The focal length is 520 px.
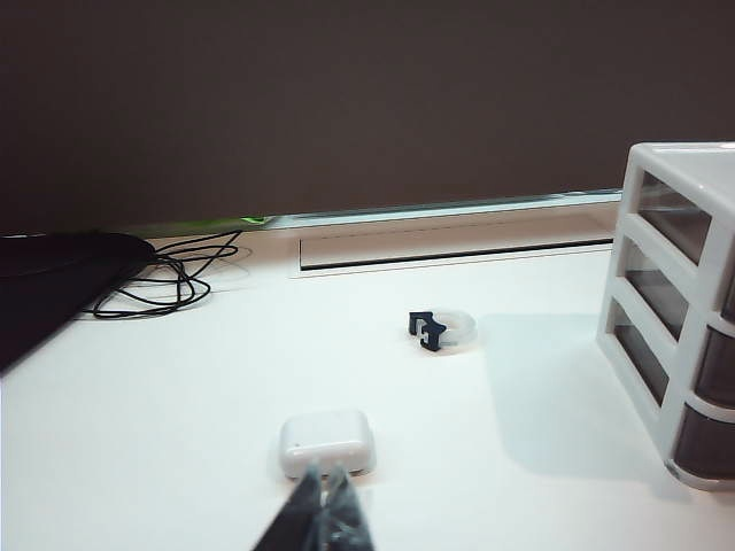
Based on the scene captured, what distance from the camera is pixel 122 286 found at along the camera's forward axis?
21.69 inches

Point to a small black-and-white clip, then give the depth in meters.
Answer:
[441,331], 0.426 meters

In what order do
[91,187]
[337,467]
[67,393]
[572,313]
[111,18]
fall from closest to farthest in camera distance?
[337,467] → [67,393] → [572,313] → [111,18] → [91,187]

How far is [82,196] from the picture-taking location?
628mm

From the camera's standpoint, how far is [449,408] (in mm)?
365

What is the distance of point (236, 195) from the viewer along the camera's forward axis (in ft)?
2.14

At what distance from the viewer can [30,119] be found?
579mm

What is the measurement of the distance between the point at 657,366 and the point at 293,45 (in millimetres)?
481

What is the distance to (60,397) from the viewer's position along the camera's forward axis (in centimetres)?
38.9

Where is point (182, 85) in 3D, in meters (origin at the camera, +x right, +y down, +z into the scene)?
(-0.217, -0.213, 0.583)

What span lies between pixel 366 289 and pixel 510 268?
0.524 feet

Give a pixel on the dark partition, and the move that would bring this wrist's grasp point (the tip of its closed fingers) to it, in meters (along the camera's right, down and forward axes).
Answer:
[345, 105], offset (-0.029, -0.241, 0.521)

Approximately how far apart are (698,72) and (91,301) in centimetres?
74.8

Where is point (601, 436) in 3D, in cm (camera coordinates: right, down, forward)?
(14.4, 10.3, 33.6)

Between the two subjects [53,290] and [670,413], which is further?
[53,290]

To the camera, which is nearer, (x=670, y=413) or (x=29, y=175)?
(x=670, y=413)

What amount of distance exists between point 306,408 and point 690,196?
0.898 ft

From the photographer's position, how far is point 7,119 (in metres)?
0.57

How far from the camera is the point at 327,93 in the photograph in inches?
23.93

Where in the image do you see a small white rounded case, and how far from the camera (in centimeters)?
(329, 443), 30.8 centimeters
